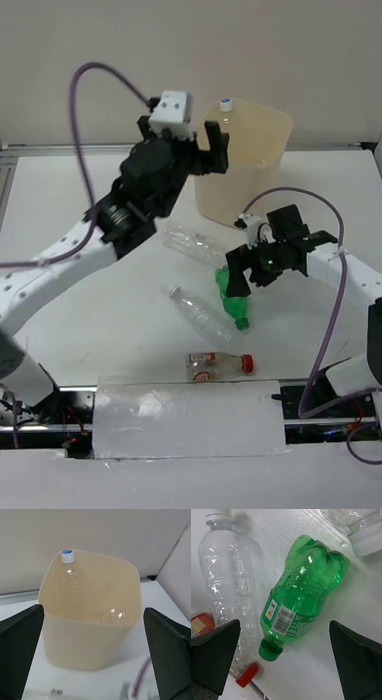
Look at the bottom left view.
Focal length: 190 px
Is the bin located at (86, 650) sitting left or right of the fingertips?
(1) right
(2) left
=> (2) left
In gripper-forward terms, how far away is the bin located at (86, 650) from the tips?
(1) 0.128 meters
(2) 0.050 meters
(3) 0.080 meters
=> (3) 0.080 meters
